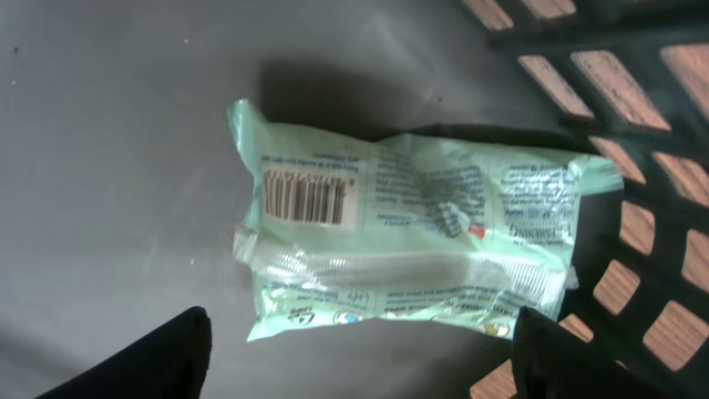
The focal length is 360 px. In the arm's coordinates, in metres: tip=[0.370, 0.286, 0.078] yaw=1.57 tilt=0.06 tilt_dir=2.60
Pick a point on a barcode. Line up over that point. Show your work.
Barcode: pixel (304, 195)
Spot straight below the gripper: (351, 288)
Error right in the picture ≈ -0.014 m
Error up in the picture ≈ 0.029 m
Picture right, in the arm's axes = (cos(yaw), sin(yaw)) = (cos(1.57), sin(1.57)) = (0.001, 1.000)
Picture up, in the arm's axes = (-sin(yaw), cos(yaw)) = (-1.000, 0.001)
Move = error right × picture right + error up × picture up = -0.014 × (0.001, 1.000) + 0.029 × (-1.000, 0.001) = (-0.029, -0.014) m
Target = tip + move = (0.370, 0.286) + (-0.029, -0.014) = (0.341, 0.272) m
Distance to move = √((-0.029)² + (-0.014)²) = 0.032 m
Lined up before the move (within 0.02 m)? 0.032 ≥ 0.02, so no
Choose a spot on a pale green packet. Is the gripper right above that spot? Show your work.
Pale green packet: pixel (407, 227)
Spot straight below the gripper: (351, 288)
Error right in the picture ≈ 0.016 m
Error up in the picture ≈ 0.020 m
Picture right, in the arm's axes = (cos(yaw), sin(yaw)) = (cos(1.57), sin(1.57)) = (0.001, 1.000)
Picture up, in the arm's axes = (-sin(yaw), cos(yaw)) = (-1.000, 0.001)
Move = error right × picture right + error up × picture up = 0.016 × (0.001, 1.000) + 0.020 × (-1.000, 0.001) = (-0.020, 0.016) m
Target = tip + move = (0.370, 0.286) + (-0.020, 0.016) = (0.350, 0.302) m
Distance to move = √((-0.020)² + 0.016²) = 0.026 m
Lined up (within 0.02 m)? 0.026 ≥ 0.02, so no
